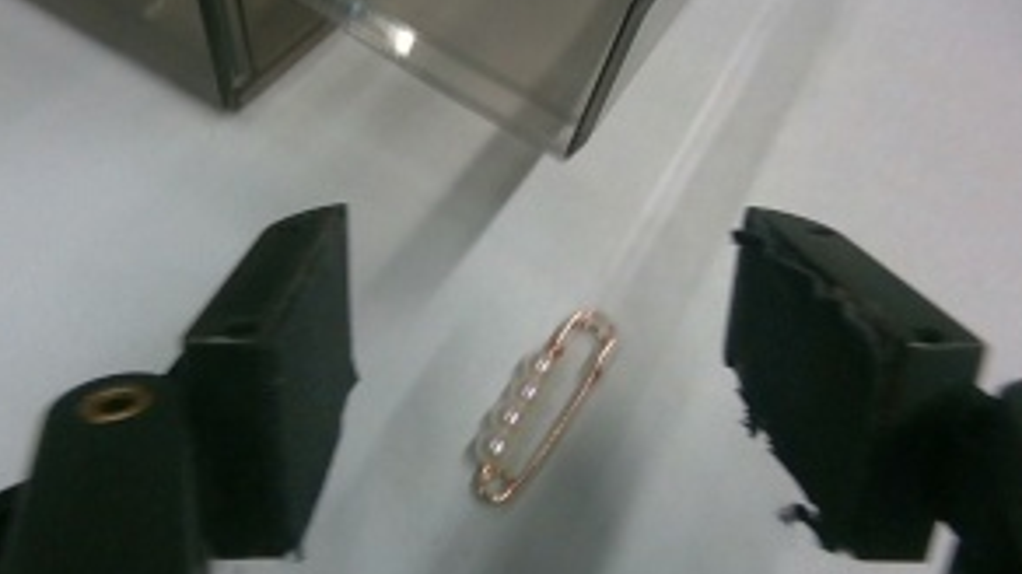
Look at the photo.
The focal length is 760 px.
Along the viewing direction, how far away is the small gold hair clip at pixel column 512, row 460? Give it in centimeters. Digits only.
12.0
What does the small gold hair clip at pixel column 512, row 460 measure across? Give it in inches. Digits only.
0.5
